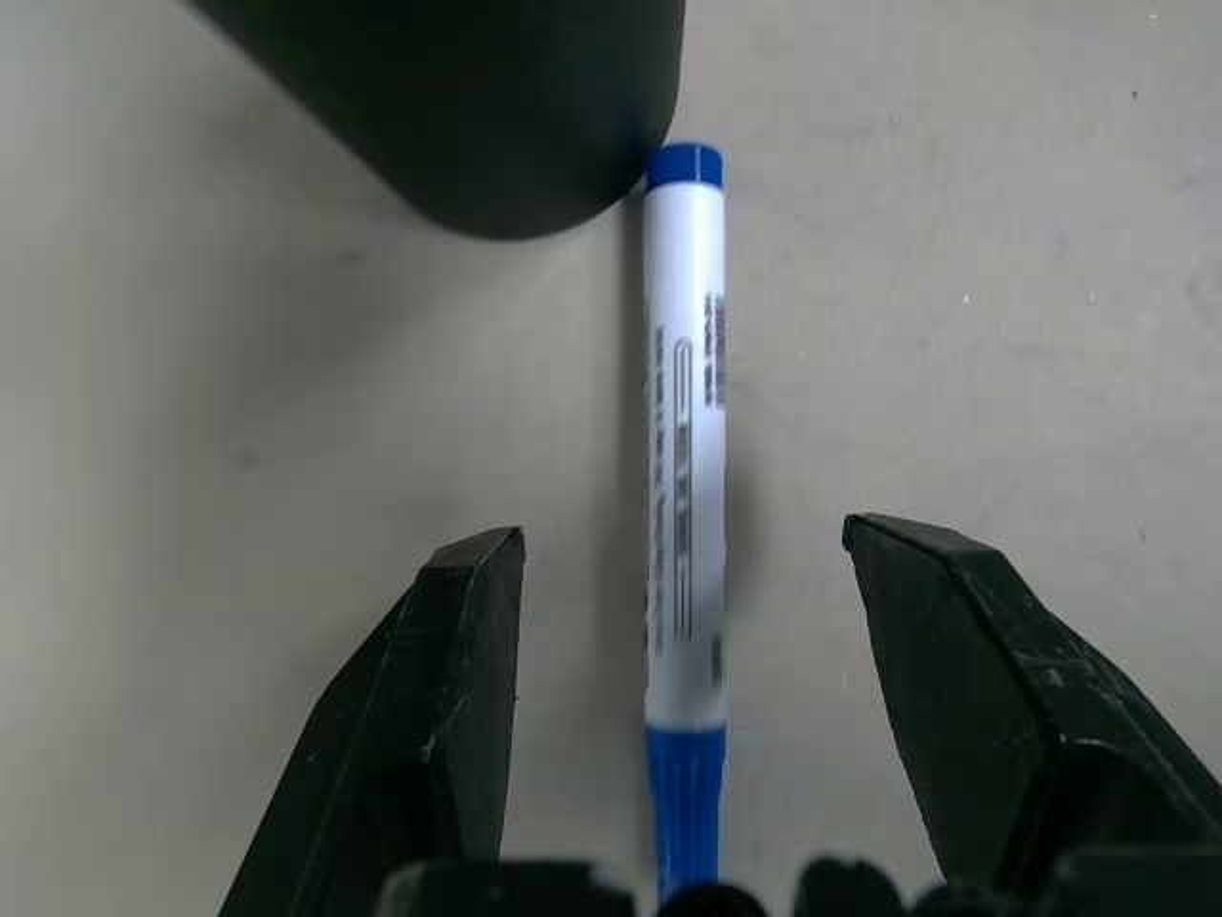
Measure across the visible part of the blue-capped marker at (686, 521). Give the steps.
Actual size: about 1.2 cm
Edges: (647, 521), (721, 521)
Size in the image = 721 - 647 = 74 px
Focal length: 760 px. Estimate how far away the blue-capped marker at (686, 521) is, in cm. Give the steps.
Distance from the camera = focal length * actual size / size in the image = 760 * 1.2 / 74 = 12.3 cm
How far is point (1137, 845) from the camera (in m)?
0.060
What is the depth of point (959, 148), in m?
0.133
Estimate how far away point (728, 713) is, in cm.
12.9
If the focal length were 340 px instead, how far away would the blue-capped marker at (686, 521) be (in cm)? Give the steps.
Distance from the camera = focal length * actual size / size in the image = 340 * 1.2 / 74 = 5.5 cm
